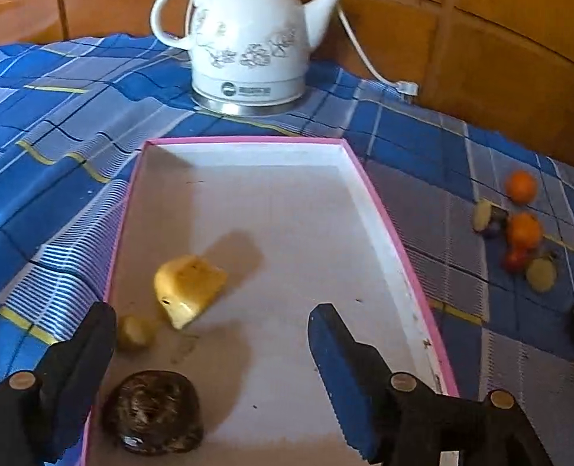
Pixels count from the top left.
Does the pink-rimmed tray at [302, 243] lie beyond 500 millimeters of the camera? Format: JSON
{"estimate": false}
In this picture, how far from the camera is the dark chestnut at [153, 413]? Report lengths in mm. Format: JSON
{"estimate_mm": 143}
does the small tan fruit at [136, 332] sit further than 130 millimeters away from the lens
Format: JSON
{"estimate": true}
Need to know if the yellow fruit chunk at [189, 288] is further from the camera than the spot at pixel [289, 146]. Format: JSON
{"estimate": false}
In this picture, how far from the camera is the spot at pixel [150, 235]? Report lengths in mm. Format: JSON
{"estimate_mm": 253}
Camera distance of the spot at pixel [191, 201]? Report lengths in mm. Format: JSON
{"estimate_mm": 285}
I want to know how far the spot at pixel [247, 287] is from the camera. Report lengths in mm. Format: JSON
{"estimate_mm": 234}
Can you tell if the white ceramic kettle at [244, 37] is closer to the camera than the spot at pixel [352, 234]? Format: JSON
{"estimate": false}
